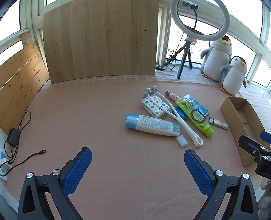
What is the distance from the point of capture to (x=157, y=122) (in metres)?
0.279

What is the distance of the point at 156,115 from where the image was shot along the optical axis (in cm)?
30.4

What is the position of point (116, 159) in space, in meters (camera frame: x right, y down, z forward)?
(-0.045, 0.114, 0.241)

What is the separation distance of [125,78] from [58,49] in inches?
14.68

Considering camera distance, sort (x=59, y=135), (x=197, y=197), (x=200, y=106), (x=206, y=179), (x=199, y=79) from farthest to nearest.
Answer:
(x=199, y=79), (x=200, y=106), (x=59, y=135), (x=197, y=197), (x=206, y=179)

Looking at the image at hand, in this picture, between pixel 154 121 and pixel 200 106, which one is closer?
pixel 154 121

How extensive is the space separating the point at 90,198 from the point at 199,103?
454mm

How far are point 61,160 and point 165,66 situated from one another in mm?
612

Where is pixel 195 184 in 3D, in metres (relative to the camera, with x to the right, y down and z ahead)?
(0.139, 0.172, 0.189)

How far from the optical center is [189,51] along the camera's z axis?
17.80 inches

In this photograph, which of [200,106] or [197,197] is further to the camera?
[200,106]

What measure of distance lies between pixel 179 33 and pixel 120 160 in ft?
2.131

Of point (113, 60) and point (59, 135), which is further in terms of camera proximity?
point (113, 60)

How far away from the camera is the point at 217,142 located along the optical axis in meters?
0.261

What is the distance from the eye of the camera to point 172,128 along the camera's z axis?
10.74 inches

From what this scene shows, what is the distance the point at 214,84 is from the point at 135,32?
1.535ft

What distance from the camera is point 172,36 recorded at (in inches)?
19.40

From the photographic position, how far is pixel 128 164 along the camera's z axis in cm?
23.2

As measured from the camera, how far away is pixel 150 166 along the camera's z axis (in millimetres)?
229

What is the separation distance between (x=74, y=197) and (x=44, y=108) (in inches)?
14.28

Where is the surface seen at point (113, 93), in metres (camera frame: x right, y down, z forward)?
(-0.080, -0.060, 0.402)

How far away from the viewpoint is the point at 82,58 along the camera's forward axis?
428 mm

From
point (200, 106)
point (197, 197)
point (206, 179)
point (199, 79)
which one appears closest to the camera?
point (206, 179)
